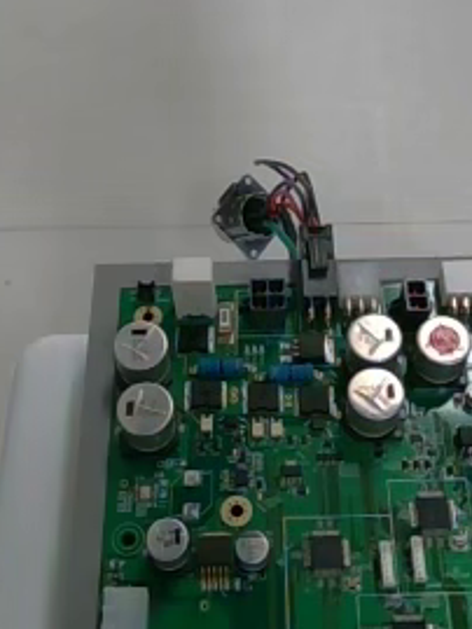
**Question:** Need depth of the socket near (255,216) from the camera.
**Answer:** Approximately 44.6 centimeters.

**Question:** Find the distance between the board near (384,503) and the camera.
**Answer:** Approximately 28.8 centimeters.

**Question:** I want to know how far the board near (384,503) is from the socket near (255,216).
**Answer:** Approximately 19.4 centimeters.

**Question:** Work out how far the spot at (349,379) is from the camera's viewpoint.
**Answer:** Approximately 30.8 centimeters.

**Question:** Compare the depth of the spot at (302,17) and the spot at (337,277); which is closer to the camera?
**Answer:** The spot at (337,277).

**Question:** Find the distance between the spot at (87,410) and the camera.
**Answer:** Approximately 30.5 centimeters.

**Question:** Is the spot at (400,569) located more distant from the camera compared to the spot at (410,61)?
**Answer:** No.

